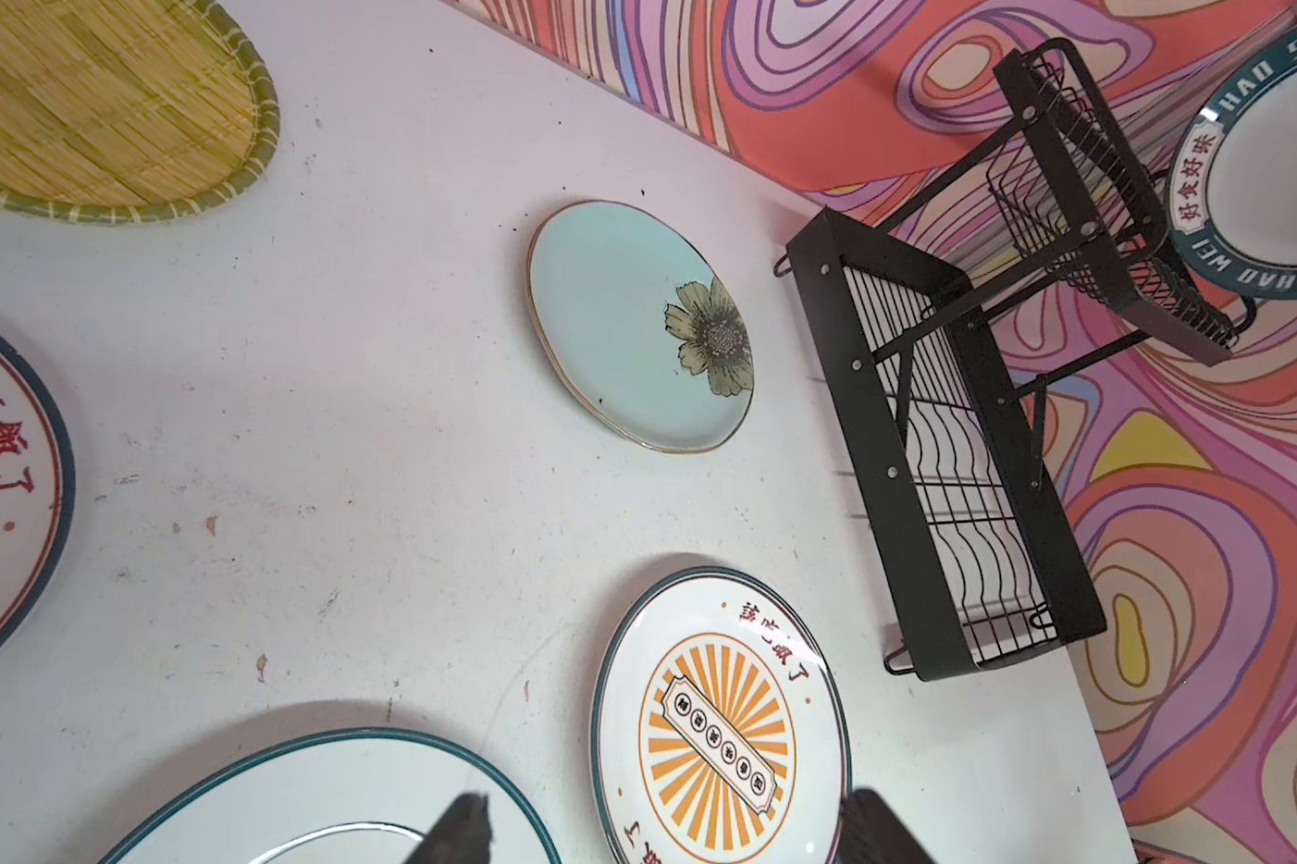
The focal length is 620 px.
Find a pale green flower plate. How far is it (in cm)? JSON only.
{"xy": [634, 311], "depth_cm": 48.1}
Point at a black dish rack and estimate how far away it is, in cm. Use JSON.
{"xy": [985, 569], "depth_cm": 62.0}
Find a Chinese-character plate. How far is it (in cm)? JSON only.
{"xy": [720, 727], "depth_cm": 38.9}
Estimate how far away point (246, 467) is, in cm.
28.9
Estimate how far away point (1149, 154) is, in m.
0.743
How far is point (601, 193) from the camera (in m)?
0.512
